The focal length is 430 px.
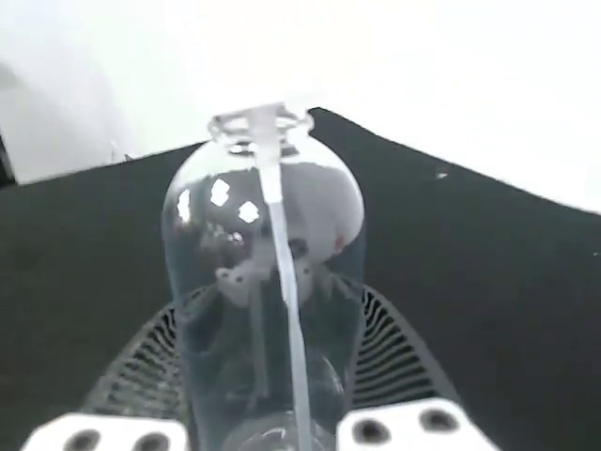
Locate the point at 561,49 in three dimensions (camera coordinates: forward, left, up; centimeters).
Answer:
(29.3, -18.3, 11.9)

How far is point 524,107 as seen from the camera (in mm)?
325

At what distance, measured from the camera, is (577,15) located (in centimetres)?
27.9

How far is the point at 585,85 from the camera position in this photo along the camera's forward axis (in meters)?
0.290

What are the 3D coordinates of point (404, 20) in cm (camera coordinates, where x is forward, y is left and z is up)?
(37.1, -9.5, 17.6)

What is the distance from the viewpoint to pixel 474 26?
1.085 ft

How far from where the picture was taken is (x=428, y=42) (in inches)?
14.31

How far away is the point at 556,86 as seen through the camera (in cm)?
30.4

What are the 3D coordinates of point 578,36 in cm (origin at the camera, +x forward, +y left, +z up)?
(28.2, -18.9, 12.4)

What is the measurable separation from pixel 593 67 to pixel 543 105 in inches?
1.56

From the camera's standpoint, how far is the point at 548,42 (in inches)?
11.70

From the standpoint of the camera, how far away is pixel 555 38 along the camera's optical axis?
293 mm

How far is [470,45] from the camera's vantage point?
1.112ft

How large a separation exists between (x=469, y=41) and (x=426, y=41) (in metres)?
0.038
